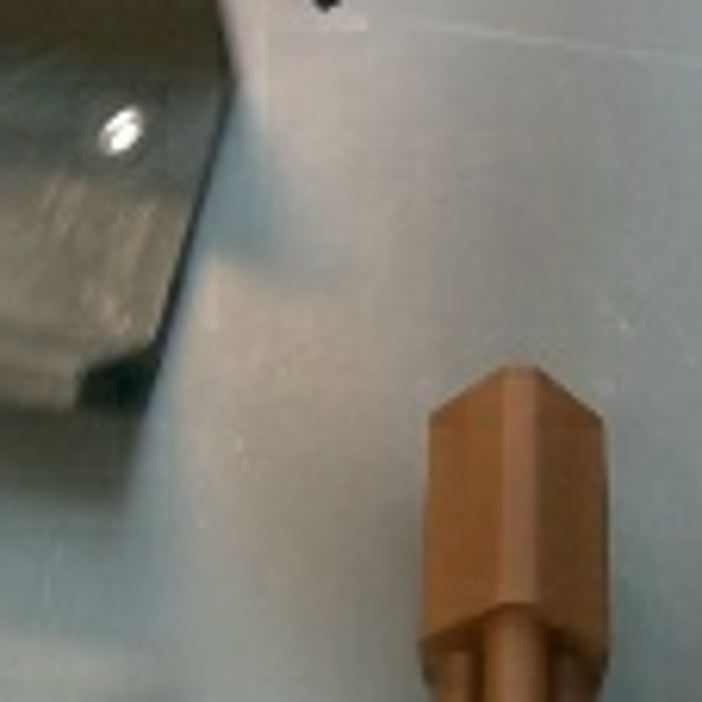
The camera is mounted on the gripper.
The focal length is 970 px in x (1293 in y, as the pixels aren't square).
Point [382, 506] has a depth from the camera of 23.4 centimetres.
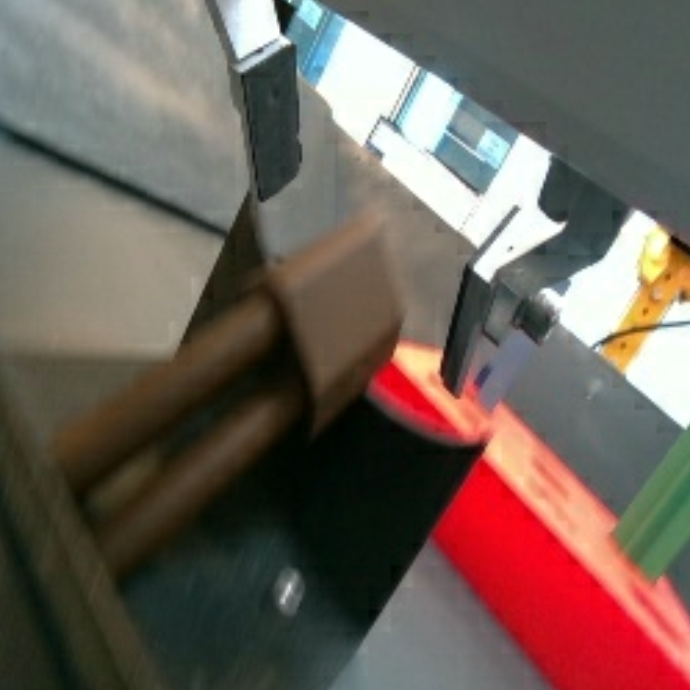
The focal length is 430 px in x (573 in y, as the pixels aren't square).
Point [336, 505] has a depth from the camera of 15.3 centimetres.
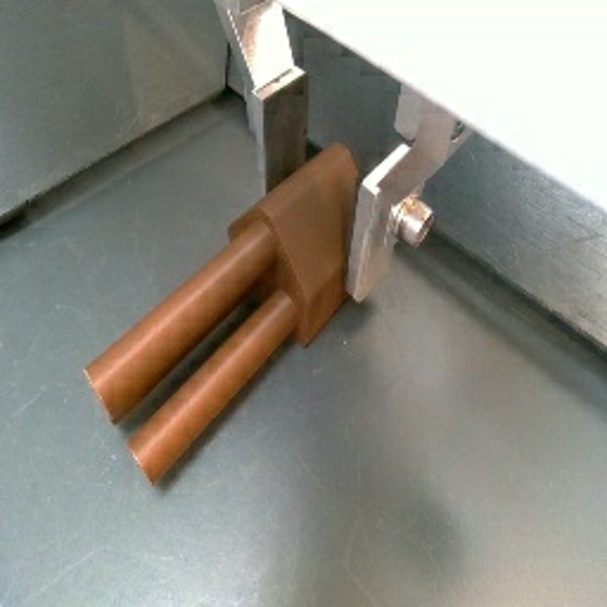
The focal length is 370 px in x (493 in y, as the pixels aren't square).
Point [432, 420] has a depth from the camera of 12.4 centimetres.
